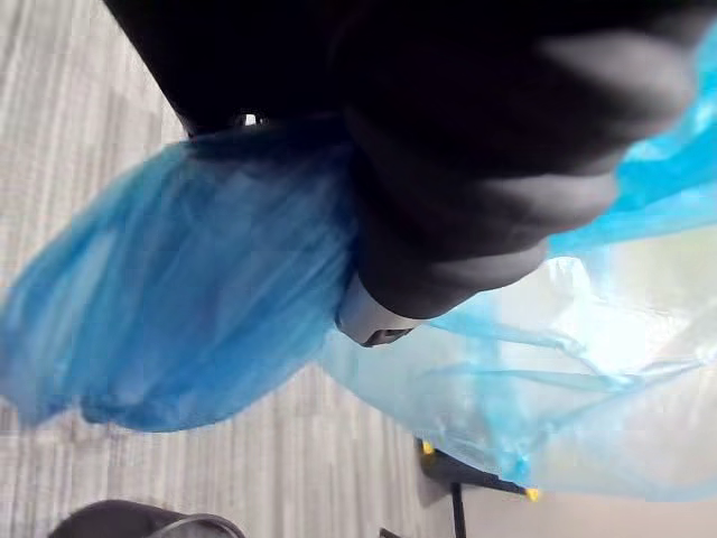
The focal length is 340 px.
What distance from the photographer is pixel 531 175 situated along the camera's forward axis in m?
0.064

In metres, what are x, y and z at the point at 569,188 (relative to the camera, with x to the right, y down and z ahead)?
(0.042, -0.018, 0.069)

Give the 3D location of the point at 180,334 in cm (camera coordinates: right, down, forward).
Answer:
(-6.6, 2.0, 12.1)

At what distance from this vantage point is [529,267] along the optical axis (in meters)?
0.099

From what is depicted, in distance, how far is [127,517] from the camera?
0.477 m

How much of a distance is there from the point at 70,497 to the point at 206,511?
253 millimetres

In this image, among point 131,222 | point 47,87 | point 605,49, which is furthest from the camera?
point 47,87

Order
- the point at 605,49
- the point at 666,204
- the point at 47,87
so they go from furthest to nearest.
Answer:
the point at 47,87, the point at 666,204, the point at 605,49

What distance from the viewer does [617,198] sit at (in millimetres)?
175

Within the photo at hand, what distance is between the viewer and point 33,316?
0.388 ft

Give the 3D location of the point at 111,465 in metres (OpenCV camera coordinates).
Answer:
(-0.404, 0.296, 0.535)

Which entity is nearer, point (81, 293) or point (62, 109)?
point (81, 293)

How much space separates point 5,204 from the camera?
1.572 ft

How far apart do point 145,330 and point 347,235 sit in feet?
0.254

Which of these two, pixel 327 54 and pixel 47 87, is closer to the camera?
pixel 327 54

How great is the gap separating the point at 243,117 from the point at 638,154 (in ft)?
0.585

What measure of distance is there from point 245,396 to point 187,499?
2.177 feet

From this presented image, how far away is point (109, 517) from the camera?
0.482 meters

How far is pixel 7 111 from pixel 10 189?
4.80 inches

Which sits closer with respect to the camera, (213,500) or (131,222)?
(131,222)

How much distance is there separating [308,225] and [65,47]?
77.3 centimetres

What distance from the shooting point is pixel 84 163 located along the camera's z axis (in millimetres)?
569

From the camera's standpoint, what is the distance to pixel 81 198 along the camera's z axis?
558 mm
